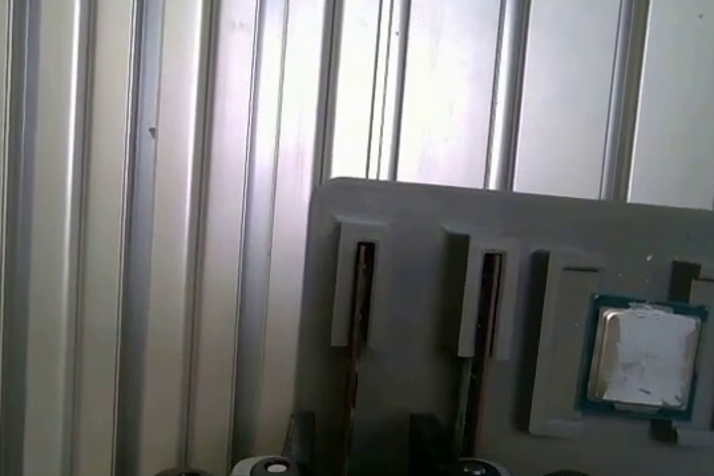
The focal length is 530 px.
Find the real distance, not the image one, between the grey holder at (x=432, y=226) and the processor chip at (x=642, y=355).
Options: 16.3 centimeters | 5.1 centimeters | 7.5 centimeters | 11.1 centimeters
7.5 centimeters
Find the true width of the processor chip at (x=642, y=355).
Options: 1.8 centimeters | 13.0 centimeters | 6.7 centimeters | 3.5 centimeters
3.5 centimeters
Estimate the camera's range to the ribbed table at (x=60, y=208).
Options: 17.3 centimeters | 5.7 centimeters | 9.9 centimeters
17.3 centimeters
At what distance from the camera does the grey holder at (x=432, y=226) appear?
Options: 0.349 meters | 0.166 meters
0.166 meters
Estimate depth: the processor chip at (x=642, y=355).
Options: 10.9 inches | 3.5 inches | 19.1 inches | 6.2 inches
6.2 inches
